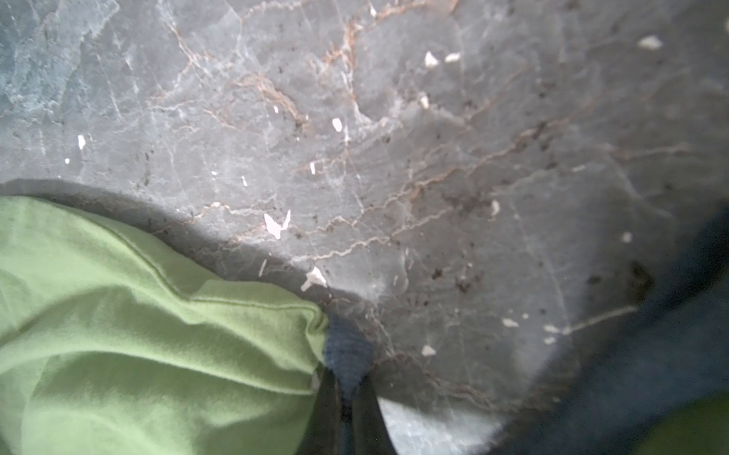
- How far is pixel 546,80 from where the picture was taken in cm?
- approximately 6.4 centimeters
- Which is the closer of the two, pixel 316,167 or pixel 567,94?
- pixel 567,94
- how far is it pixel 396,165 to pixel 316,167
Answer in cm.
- approximately 2.7 centimeters
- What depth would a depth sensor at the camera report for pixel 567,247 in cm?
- approximately 6.8 centimeters
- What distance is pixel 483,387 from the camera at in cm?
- approximately 8.2 centimeters
